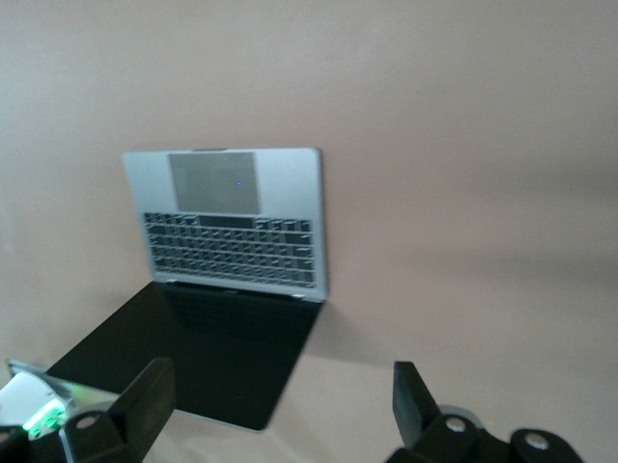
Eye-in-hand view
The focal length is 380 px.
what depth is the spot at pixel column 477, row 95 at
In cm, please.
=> ~38.2 cm
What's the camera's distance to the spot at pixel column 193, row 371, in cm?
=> ~43.0 cm
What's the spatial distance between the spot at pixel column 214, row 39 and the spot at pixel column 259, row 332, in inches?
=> ~14.5 in
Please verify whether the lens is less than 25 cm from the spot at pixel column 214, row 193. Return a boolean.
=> false
